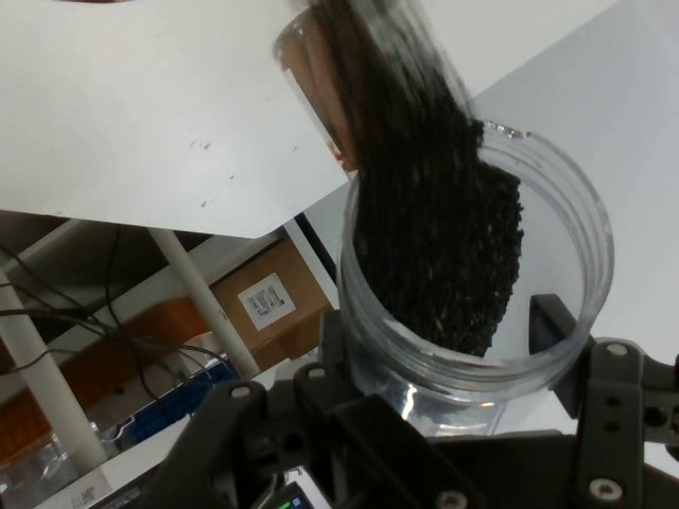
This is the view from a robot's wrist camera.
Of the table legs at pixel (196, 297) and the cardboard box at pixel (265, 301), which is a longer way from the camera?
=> cardboard box
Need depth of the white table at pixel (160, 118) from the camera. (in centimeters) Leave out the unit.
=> 41.0
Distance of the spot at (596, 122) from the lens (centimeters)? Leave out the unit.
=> 91.4
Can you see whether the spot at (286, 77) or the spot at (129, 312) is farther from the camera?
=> spot at (129, 312)
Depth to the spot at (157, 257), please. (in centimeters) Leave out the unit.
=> 141.3
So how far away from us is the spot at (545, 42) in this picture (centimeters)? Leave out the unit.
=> 79.3
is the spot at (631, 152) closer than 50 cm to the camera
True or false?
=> False
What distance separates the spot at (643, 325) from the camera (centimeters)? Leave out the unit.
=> 94.5
